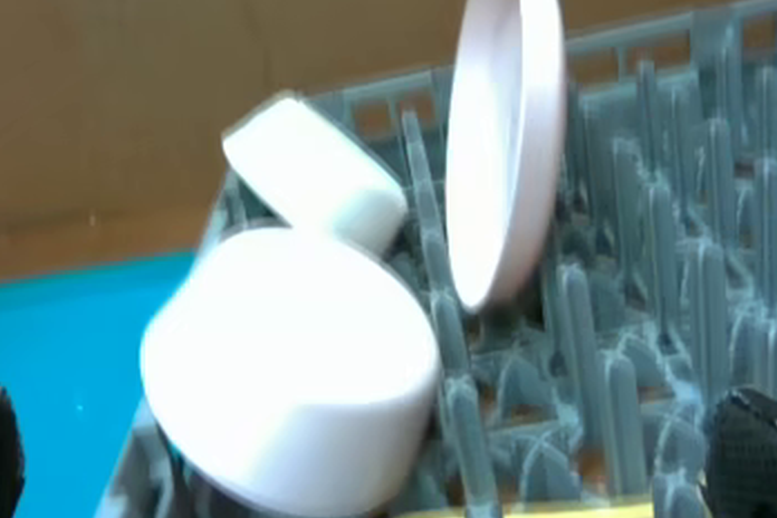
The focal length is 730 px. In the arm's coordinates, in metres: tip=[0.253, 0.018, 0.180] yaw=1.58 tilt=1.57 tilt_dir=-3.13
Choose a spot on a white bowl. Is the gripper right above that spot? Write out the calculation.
White bowl: pixel (291, 365)
Where the gripper would land: below the image
Error right in the image ≈ -0.044 m
Error up in the image ≈ 0.119 m
Image right, in the arm's axes = (cos(yaw), sin(yaw)) = (cos(1.58), sin(1.58)) = (-0.009, 1.000)
Image up, in the arm's axes = (-sin(yaw), cos(yaw)) = (-1.000, -0.009)
Move = error right × image right + error up × image up = -0.044 × (-0.009, 1.000) + 0.119 × (-1.000, -0.009) = (-0.119, -0.045) m
Goal = tip + move = (0.253, 0.018) + (-0.119, -0.045) = (0.134, -0.027) m
Distance to move = √((-0.119)² + (-0.045)²) = 0.127 m
Lined up (within 0.02 m)? 0.127 ≥ 0.02, so no
